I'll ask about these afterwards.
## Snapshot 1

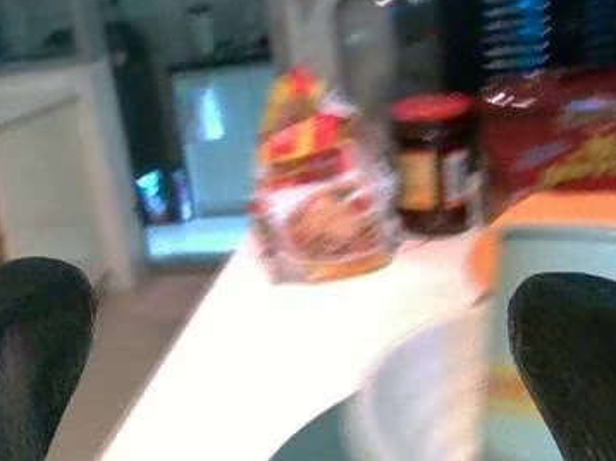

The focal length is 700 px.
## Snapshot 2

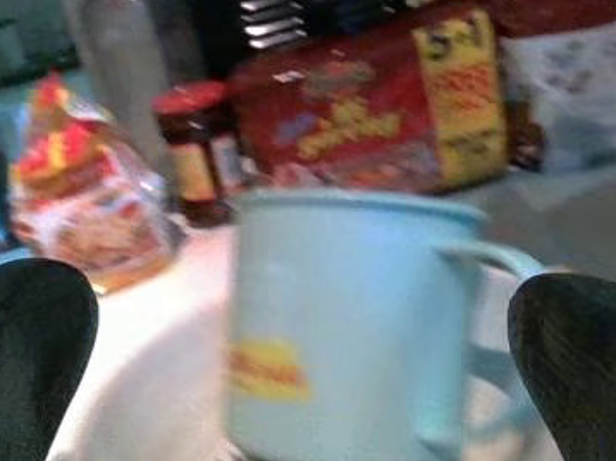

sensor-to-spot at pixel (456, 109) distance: 48.6 cm
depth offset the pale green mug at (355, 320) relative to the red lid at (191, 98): -33.0 cm
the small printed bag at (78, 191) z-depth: 46.7 cm
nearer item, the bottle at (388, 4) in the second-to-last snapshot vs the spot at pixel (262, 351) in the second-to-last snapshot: the spot at pixel (262, 351) in the second-to-last snapshot
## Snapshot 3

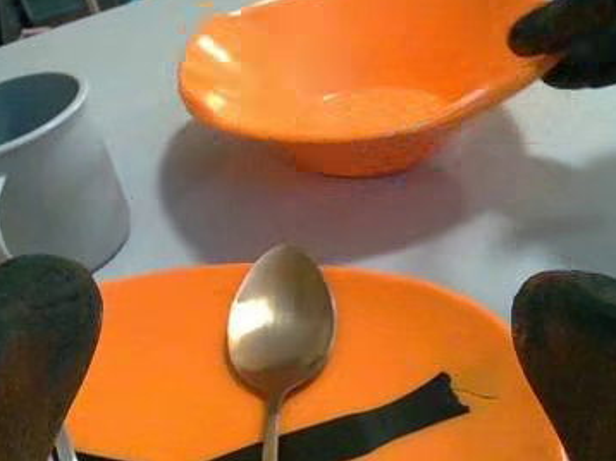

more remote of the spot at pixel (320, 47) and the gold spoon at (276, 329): the spot at pixel (320, 47)
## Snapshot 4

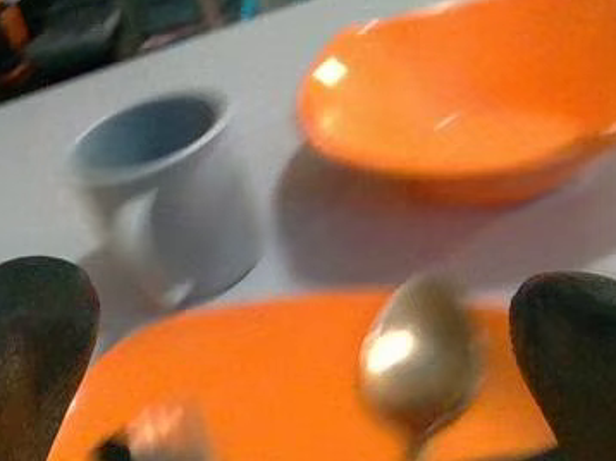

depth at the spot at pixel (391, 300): 28.9 cm
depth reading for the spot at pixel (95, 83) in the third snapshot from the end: 59.1 cm
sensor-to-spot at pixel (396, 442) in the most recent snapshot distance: 24.7 cm
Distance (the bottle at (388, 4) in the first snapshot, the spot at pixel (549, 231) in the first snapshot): 39.7 cm
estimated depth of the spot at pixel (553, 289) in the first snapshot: 9.7 cm
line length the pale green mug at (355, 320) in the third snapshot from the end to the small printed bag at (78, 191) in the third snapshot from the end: 32.1 cm
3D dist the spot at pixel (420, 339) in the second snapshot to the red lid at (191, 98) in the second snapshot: 37.2 cm
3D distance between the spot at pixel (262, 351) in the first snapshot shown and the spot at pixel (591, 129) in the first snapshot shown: 26.1 cm
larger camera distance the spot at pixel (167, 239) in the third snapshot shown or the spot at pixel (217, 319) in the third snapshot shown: the spot at pixel (167, 239) in the third snapshot shown
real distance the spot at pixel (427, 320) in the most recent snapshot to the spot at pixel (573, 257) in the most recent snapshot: 8.1 cm
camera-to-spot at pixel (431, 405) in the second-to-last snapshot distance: 23.6 cm
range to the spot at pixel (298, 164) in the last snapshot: 43.6 cm
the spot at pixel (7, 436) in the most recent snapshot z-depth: 7.0 cm
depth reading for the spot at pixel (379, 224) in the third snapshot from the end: 20.2 cm
